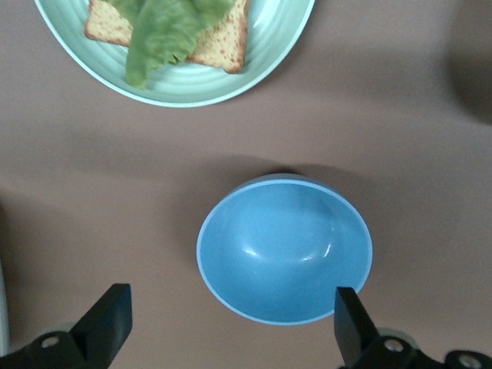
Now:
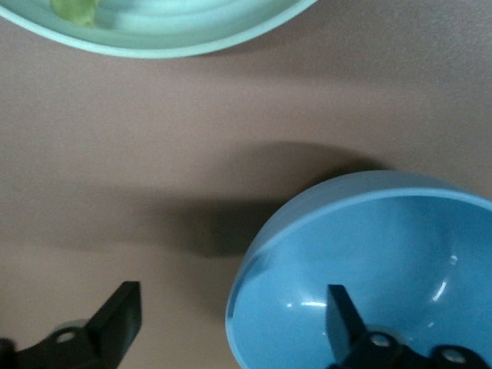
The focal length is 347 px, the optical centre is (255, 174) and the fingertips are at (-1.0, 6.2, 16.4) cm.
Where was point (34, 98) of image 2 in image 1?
[104, 119]
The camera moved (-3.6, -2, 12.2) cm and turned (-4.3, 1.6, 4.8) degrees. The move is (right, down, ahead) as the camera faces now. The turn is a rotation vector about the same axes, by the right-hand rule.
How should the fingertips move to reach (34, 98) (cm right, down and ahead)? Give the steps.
Match in image 1: (104, 119)
Lens distortion: small
Corrected for the turn = (104, 119) rotated by (4.3, -1.6, -4.8) degrees = (85, 105)
Parallax in x = 85 - 34 = 51 px
Pixels from centre = 85 - 255 = -170 px
Depth = (focal length * move right - pixels from centre * move ahead) / parallax = (347 * (-3.6) - (-170) * 12.2) / 51 = (-1249.2 - (-2074)) / 51 = 824.8 / 51 = 16.2 cm
Right of the camera ≈ -10.5 cm
Down from the camera ≈ -3.6 cm
From the fingertips = (right, down, depth) - fingertips = (-10.5, -3.6, 16.2) - (-1.0, 6.2, 16.4) = (-9.5, -9.8, -0.2) cm
Between the fingers? no
